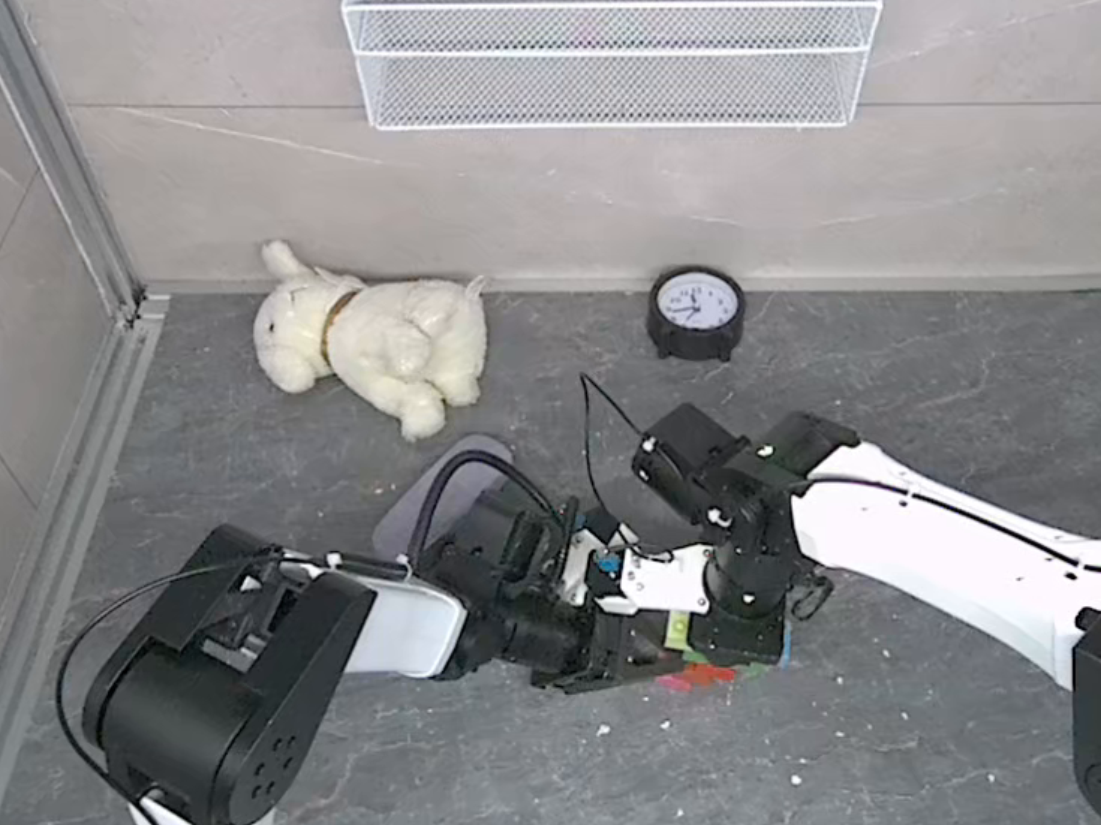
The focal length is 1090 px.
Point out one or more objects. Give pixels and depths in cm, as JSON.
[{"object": "black round clock", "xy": [694, 312], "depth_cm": 117.8}, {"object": "cream plush dog toy", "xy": [406, 349], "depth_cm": 103.0}]
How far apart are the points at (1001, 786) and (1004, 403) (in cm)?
40.9
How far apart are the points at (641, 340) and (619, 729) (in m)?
0.434
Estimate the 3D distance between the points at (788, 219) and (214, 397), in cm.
64.2
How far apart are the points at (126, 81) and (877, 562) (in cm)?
86.5
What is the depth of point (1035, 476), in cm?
106.9
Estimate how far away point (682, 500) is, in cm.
74.0
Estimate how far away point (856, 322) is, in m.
1.201
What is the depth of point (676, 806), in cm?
86.7
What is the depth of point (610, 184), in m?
1.161
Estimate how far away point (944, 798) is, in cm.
87.5
